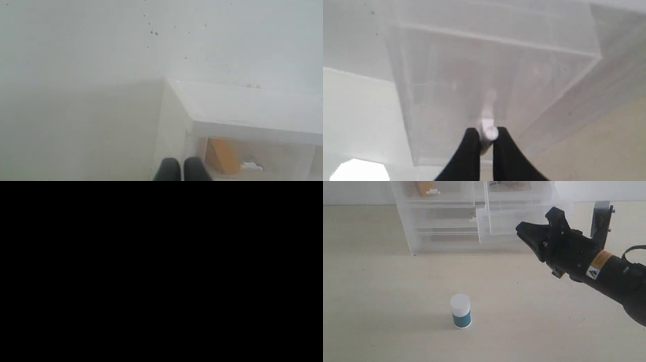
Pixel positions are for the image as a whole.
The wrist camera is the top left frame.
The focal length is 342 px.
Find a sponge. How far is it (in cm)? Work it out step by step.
Location: (222, 155)
Opposite edges: (205, 156), (236, 156)
Span in the image = 236 - 205 = 31 px
Actual span: about 4.5 cm
Distance = focal length * actual span / span in the image = 342 * 4.5 / 31 = 49.6 cm
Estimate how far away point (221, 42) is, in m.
0.666
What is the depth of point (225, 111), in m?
0.496
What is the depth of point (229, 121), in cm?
45.1
